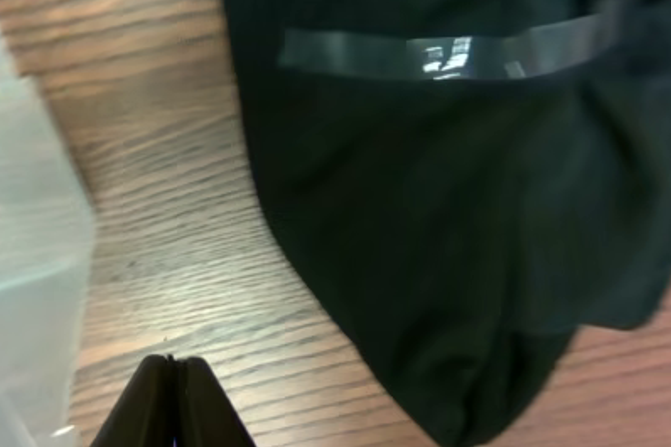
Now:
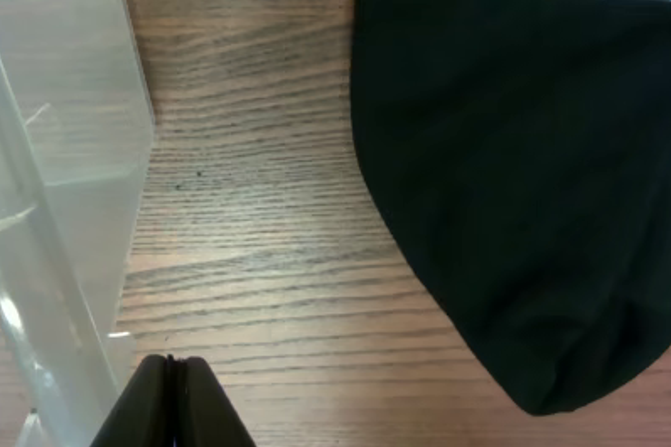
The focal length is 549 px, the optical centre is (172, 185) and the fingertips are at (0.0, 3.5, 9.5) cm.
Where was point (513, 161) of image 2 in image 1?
[390, 222]
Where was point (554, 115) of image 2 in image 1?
[413, 180]
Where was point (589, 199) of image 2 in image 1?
[457, 249]
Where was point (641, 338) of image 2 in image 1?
[528, 365]
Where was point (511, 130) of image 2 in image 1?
[383, 196]
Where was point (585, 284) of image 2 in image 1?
[469, 325]
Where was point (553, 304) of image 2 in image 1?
[446, 347]
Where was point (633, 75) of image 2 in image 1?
[465, 141]
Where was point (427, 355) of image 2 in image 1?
[376, 401]
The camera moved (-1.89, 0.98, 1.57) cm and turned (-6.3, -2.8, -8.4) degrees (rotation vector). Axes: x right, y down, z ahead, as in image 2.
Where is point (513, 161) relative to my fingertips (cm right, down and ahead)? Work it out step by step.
Match in image 1: (390, 222)
Lens distortion: small
Corrected for the turn = (390, 222) rotated by (6.3, 2.8, 8.4) degrees = (417, 196)
Parallax in x = 417 - 513 = -96 px
Pixels from centre = 417 - 172 = 245 px
Depth = (focal length * move right - pixels from centre * move ahead) / parallax = (549 * (-1.89) - 245 * 1.57) / (-96) = (-1037.61 - 384.65) / (-96) = -1422.26 / (-96) = 14.8 cm
Right of the camera = (x - centre x) * depth / focal length = (513 - 172) * 14.8 / 549 = 9.2 cm
Down from the camera = (y - centre y) * depth / focal length = (161 - 185) * 14.8 / 549 = -0.6 cm
Offset = (right, down, depth) - fingertips = (9.2, -0.6, 14.8) - (0.0, 3.5, 9.5) = (9.2, -4.1, 5.3) cm
If I closed now, would that point be between the fingertips? no
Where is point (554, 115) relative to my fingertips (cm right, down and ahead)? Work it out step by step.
Match in image 1: (413, 180)
Lens distortion: small
Corrected for the turn = (413, 180) rotated by (6.3, 2.8, 8.4) degrees = (449, 157)
Parallax in x = 449 - 554 = -105 px
Pixels from centre = 449 - 172 = 277 px
Depth = (focal length * move right - pixels from centre * move ahead) / parallax = (549 * (-1.89) - 277 * 1.57) / (-105) = (-1037.61 - 434.89) / (-105) = -1472.5 / (-105) = 14.0 cm
Right of the camera = (x - centre x) * depth / focal length = (554 - 172) * 14.0 / 549 = 9.7 cm
Down from the camera = (y - centre y) * depth / focal length = (115 - 185) * 14.0 / 549 = -1.8 cm
Offset = (right, down, depth) - fingertips = (9.7, -1.8, 14.0) - (0.0, 3.5, 9.5) = (9.7, -5.3, 4.5) cm
If I closed now, would that point be between the fingertips? no
